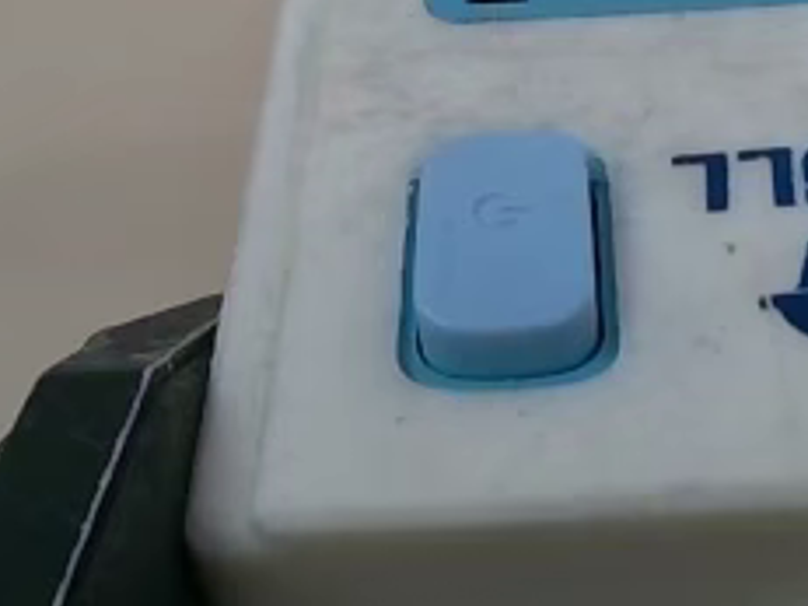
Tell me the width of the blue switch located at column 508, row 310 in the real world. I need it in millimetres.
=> 11 mm.
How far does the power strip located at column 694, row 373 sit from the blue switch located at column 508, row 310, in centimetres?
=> 1.1 cm.
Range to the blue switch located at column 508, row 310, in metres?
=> 0.077 m.
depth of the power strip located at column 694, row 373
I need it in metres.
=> 0.077 m.
